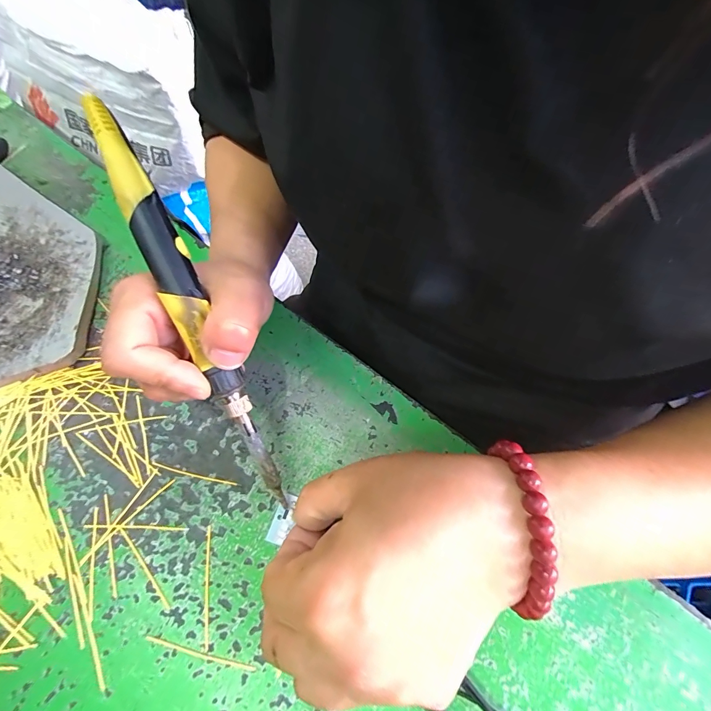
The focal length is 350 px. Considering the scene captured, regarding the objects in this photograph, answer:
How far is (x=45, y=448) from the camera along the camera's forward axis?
0.212 m

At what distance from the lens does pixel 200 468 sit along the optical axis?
20.7 centimetres

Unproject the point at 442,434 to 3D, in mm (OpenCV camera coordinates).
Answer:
(53, 49, 216)

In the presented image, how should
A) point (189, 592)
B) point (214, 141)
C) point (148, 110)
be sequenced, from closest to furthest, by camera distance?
point (189, 592) → point (214, 141) → point (148, 110)

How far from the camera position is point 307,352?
0.813ft

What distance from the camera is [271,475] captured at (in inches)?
7.23

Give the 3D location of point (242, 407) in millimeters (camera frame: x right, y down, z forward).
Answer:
(-57, 26, 177)

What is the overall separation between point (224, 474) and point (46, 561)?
92mm

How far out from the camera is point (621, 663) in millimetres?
158

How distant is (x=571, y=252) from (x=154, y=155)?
60.2 centimetres

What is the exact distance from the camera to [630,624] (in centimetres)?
16.5

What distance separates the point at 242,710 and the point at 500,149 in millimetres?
249

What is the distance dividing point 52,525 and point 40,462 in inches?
1.62

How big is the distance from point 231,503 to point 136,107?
54.8cm

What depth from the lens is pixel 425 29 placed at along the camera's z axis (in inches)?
5.02

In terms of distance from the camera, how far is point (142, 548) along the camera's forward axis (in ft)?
0.603

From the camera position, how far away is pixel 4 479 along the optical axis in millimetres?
199

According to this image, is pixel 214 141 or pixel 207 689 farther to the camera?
pixel 214 141

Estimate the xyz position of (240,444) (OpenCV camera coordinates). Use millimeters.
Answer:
(-70, 54, 214)

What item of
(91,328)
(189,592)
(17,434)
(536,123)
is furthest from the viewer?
(91,328)

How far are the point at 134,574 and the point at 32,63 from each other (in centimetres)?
68.5

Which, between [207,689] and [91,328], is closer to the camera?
[207,689]
